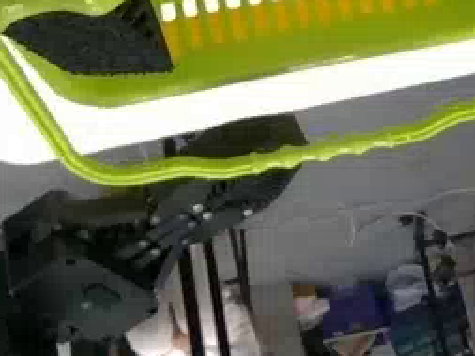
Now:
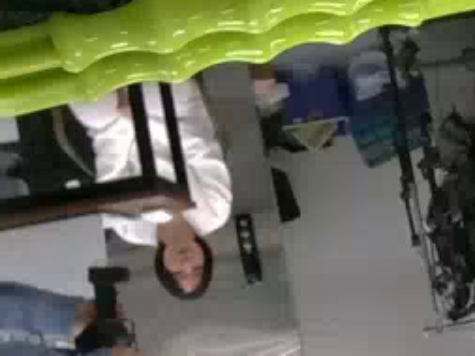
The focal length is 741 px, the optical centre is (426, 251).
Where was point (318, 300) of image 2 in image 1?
out of view
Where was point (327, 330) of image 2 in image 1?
out of view
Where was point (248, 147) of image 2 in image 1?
out of view
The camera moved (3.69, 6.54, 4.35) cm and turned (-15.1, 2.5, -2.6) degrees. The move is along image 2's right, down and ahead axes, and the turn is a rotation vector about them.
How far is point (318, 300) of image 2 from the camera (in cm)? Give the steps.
In image 1: out of view, so can't triangulate
Estimated depth: about 466.5 cm
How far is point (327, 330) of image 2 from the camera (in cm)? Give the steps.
In image 1: out of view, so can't triangulate
Estimated depth: about 466.1 cm
